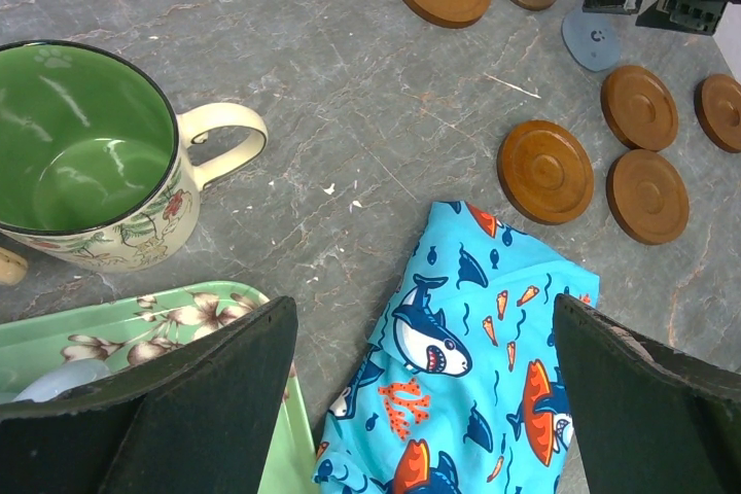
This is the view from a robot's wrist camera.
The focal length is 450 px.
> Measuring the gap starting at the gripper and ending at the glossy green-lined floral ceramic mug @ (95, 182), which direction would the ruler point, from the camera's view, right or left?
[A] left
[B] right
A
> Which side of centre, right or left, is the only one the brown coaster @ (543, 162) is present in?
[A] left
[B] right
B
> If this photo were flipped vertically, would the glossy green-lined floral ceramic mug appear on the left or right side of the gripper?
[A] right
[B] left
B
